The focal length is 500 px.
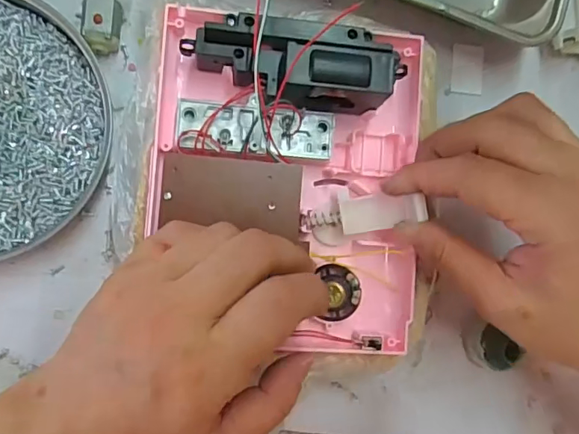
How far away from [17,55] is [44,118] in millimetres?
32

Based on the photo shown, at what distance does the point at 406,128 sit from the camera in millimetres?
261

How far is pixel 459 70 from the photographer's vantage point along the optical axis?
0.303 m

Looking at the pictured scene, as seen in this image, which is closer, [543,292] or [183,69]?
[543,292]

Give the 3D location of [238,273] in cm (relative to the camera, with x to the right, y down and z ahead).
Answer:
(-2.0, 2.1, 19.0)

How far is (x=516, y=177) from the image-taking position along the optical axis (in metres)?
0.193

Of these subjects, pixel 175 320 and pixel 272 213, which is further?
pixel 272 213

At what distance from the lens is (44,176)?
0.252 m

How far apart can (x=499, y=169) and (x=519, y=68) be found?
0.489 feet

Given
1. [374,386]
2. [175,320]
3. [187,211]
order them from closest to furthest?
[175,320] → [187,211] → [374,386]

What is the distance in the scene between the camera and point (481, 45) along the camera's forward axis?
0.304 m

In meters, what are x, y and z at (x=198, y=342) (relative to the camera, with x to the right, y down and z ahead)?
(-0.033, 0.045, 0.179)

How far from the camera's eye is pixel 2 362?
0.259 meters

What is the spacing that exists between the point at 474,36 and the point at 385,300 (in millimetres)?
170

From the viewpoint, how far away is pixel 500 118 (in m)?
0.216

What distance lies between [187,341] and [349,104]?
0.449 ft

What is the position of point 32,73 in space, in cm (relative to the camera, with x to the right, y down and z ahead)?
(-13.0, -7.3, 25.0)

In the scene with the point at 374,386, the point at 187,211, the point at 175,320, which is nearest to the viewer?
the point at 175,320

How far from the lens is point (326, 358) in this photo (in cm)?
24.7

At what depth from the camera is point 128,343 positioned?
18.6cm

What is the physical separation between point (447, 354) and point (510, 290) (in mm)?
105

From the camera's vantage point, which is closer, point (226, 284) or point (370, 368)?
point (226, 284)

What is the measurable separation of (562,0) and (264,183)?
0.640 feet
